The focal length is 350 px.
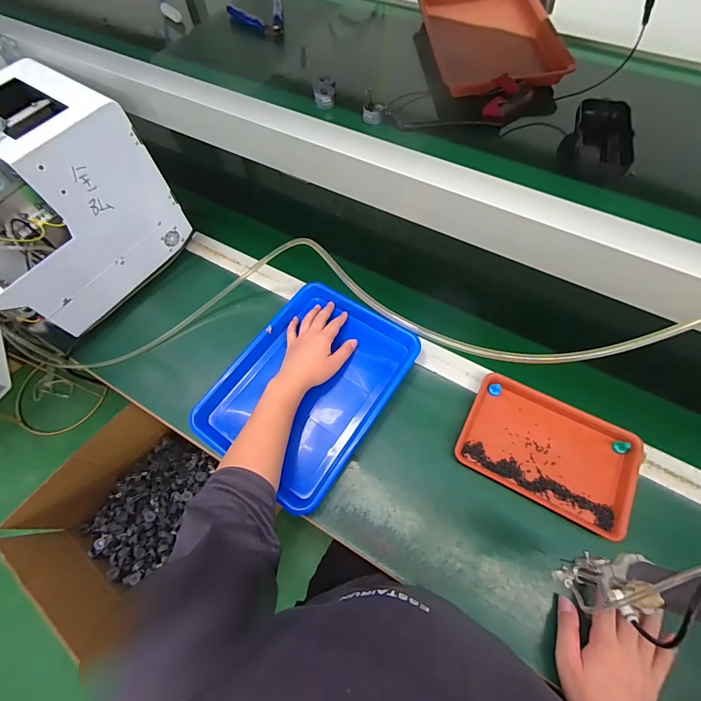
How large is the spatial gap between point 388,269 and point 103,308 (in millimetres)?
585

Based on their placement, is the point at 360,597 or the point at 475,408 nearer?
the point at 360,597

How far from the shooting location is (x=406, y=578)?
0.48 meters

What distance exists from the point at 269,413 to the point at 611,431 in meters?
0.52

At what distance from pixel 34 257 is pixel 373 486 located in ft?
2.10

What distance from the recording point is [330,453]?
55.1 centimetres

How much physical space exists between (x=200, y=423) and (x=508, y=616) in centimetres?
50.3

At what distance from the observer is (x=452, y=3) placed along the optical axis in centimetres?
51.7

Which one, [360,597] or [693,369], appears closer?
[360,597]

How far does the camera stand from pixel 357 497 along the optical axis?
527 millimetres

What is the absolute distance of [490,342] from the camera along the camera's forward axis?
0.63 m

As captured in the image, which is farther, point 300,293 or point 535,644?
point 300,293

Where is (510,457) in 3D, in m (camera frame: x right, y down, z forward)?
(0.243, 0.163, 0.538)

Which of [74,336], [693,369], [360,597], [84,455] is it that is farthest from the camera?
[84,455]

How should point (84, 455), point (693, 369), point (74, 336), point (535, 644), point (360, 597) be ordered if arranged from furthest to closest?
point (84, 455)
point (693, 369)
point (74, 336)
point (535, 644)
point (360, 597)

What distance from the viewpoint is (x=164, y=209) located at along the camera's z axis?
65.8 cm

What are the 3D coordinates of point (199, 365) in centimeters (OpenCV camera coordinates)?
(-29.5, 2.9, 69.2)

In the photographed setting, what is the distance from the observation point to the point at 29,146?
1.529ft

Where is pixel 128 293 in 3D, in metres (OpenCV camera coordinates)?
(-0.430, -0.111, 0.685)

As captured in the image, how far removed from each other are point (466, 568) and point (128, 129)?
0.80 m

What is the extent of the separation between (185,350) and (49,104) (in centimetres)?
41.7

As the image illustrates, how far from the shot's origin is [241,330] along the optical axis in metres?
0.70

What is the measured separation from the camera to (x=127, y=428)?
1090mm
